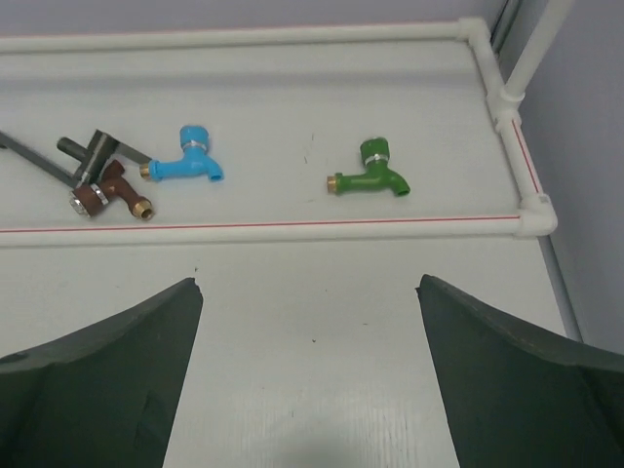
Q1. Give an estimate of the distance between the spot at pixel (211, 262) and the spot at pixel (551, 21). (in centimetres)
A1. About 47.9 cm, straight-line.

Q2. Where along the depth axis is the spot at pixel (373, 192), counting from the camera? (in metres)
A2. About 0.507 m.

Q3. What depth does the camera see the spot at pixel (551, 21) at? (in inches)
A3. Around 16.7 in.

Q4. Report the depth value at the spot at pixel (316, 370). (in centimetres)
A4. It's about 40.0 cm away.

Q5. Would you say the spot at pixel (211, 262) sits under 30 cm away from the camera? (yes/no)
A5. no

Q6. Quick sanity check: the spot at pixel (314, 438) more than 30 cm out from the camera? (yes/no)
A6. yes

